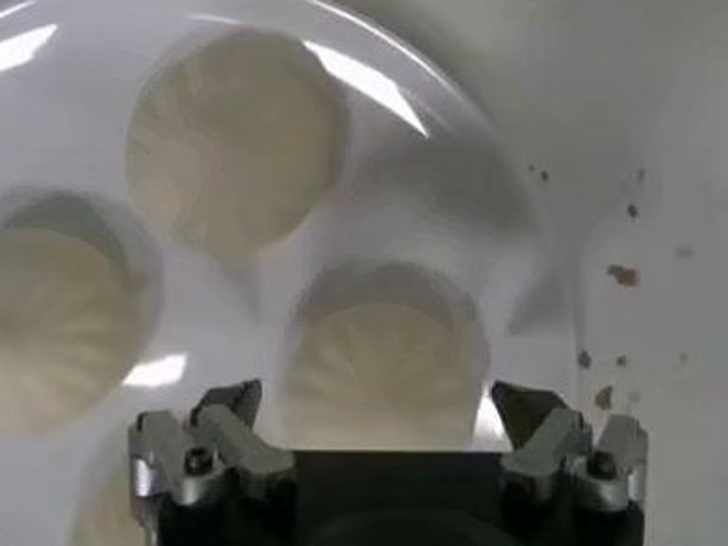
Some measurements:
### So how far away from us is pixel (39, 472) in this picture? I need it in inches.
10.0 inches or so.

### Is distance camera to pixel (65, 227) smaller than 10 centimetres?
no

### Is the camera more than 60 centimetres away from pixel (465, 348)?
no

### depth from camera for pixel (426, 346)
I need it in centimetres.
Maybe 26.5 centimetres.

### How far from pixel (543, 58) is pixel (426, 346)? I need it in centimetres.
roughly 13.8 centimetres

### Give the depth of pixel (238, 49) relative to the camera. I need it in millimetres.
About 240 millimetres from the camera.

